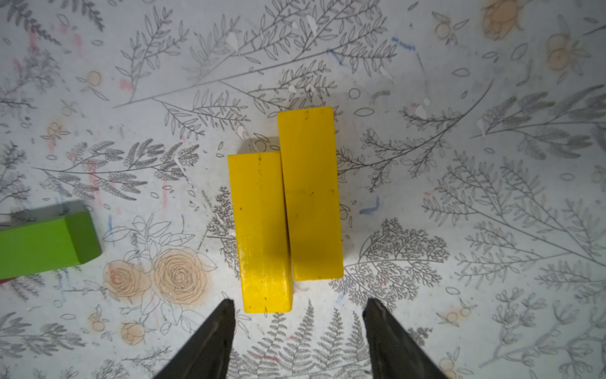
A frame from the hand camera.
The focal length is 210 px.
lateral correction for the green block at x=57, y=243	left
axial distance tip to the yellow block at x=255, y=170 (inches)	1.8
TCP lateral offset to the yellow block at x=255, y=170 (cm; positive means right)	-2.5
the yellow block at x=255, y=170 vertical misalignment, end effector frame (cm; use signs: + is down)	-4.4
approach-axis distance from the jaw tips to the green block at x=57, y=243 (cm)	3.9
